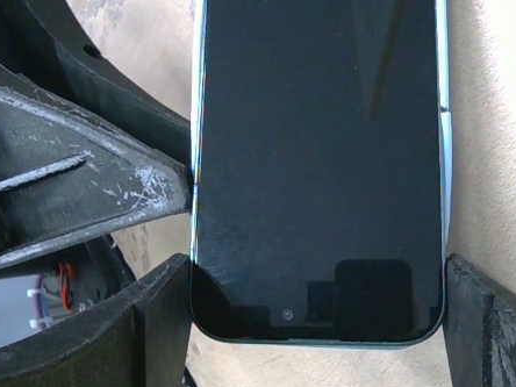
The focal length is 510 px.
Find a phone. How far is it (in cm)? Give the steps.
Location: (322, 114)
Endpoints: (193, 135), (449, 135)
Size in the image = 449 - 193 = 256 px
Actual size ≈ 7.4 cm
Depth = focal length · actual size / size in the image = 510 · 7.4 / 256 = 14.7 cm
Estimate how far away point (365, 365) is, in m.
0.20
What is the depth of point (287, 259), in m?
0.14
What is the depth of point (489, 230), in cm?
15.7
